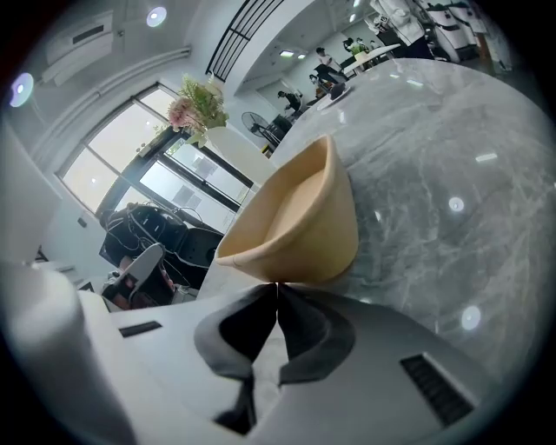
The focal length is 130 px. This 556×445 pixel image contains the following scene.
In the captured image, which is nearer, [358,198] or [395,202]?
[395,202]

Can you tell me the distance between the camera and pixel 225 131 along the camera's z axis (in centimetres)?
25.3

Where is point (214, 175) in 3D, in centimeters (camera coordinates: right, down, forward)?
(-146.4, -103.1, 275.1)

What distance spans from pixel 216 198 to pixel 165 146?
1.649 m

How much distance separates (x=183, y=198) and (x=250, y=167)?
2.761 m

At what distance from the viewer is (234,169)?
302.2cm

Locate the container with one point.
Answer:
(295, 217)

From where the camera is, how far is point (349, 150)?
16.6 cm

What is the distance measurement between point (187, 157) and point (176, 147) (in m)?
0.365

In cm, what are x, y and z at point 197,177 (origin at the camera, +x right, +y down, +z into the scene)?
(-173.5, -91.5, 250.7)

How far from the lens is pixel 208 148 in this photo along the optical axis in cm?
272.4

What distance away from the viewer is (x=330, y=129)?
0.254 metres

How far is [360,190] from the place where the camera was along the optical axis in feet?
0.397

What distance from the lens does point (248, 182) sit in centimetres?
324.8

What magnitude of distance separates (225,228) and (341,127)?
9.622 feet

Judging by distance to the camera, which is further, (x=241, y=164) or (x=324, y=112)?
(x=324, y=112)

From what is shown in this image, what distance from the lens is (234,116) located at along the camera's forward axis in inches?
113.11
